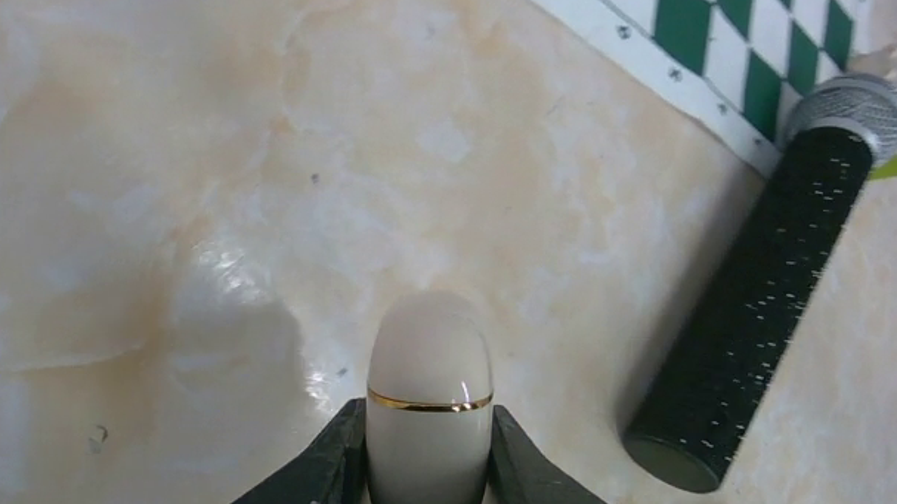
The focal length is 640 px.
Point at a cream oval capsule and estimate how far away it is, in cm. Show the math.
Location: (430, 374)
Endpoints: (367, 413), (491, 419)
Span in pixels = √((491 - 367)² + (419 - 413)²) = 124 px
Actual span ≈ 2.1 cm
Distance from the camera = focal length · actual span / span in pixels = 640 · 2.1 / 124 = 10.8 cm
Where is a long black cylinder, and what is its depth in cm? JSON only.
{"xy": [690, 420], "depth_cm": 23.9}
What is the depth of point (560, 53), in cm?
23.6
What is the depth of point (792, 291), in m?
0.271
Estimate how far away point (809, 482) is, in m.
0.363
